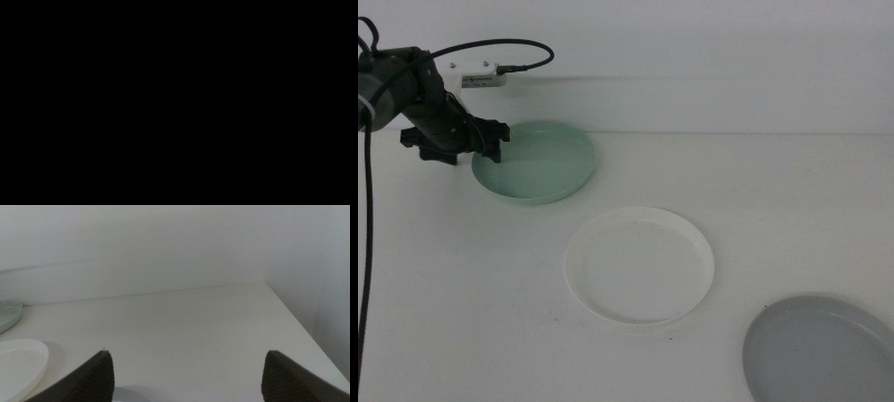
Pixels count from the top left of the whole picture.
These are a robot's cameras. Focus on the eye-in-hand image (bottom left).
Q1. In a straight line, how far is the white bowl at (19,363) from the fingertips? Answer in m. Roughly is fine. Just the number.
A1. 0.42

